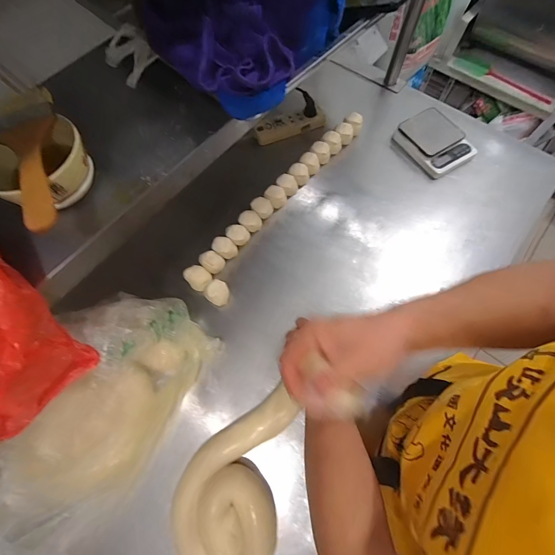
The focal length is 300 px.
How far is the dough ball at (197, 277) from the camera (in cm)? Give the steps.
Endpoints: (186, 268), (206, 285)
Actual size: about 5.8 cm
Size in the image = sqrt((206 - 186)^2 + (285 - 268)^2) = 26 px
Distance = focal length * actual size / size in the image = 300 * 5.8 / 26 = 66.9 cm
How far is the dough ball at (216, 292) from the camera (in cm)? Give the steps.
Endpoints: (206, 286), (228, 300)
Actual size: about 5.4 cm
Size in the image = sqrt((228 - 206)^2 + (300 - 286)^2) = 26 px
Distance = focal length * actual size / size in the image = 300 * 5.4 / 26 = 62.3 cm
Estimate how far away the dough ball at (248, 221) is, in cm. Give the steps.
Endpoints: (240, 213), (260, 228)
Actual size: about 5.8 cm
Size in the image = sqrt((260 - 240)^2 + (228 - 213)^2) = 25 px
Distance = focal length * actual size / size in the image = 300 * 5.8 / 25 = 69.6 cm
